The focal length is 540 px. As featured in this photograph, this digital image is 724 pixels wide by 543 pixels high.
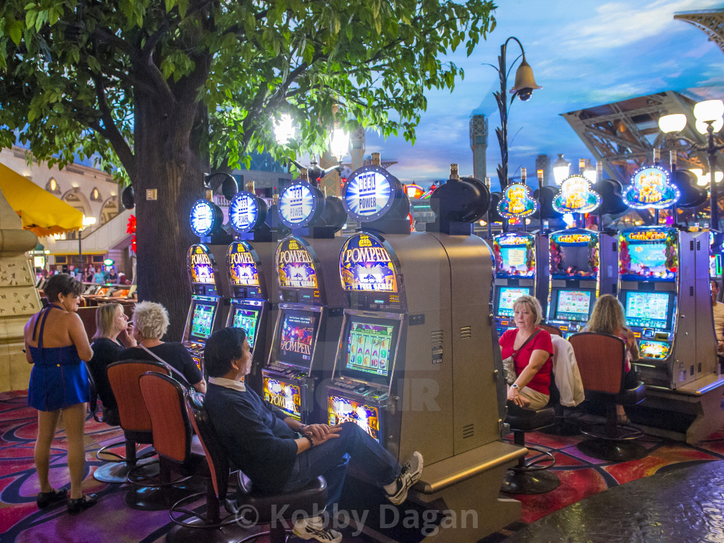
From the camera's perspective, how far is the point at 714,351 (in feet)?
20.6

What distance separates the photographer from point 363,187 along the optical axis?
3.96 meters

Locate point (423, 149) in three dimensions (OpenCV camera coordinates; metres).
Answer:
(3.07, -6.11, 27.02)

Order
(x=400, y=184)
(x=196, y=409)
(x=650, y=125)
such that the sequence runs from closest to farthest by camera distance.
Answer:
1. (x=196, y=409)
2. (x=400, y=184)
3. (x=650, y=125)

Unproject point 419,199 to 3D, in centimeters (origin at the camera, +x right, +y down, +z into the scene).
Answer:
(71, -88, 665)

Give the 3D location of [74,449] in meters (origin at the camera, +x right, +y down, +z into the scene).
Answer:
(-2.18, 1.35, 4.06)

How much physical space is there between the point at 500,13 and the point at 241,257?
45.1 ft

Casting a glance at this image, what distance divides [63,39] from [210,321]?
9.84 ft

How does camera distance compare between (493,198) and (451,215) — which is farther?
(493,198)

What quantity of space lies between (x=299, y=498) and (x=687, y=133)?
2897cm

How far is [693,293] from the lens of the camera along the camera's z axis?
19.6 feet

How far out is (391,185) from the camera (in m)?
3.80

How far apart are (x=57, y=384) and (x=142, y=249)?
267 centimetres

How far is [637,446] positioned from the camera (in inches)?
210

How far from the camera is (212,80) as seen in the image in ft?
16.6

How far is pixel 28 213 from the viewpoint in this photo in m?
9.42

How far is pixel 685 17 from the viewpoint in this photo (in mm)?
14341

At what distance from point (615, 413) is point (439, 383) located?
2576 mm

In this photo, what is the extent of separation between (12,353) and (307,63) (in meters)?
6.29

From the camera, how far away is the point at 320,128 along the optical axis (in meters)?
7.19

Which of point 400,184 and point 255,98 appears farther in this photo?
point 255,98

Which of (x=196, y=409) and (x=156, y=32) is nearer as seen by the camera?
(x=196, y=409)

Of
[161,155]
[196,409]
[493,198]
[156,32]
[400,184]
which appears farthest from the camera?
[493,198]
